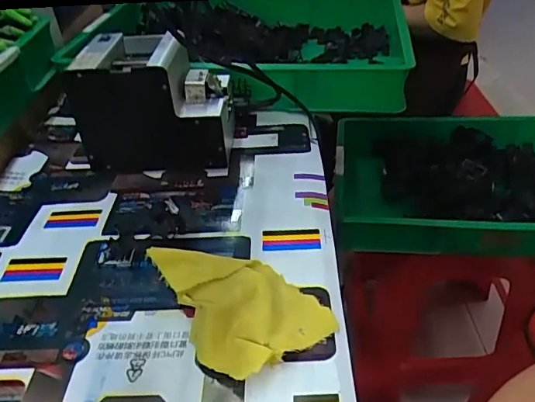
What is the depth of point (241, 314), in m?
0.455
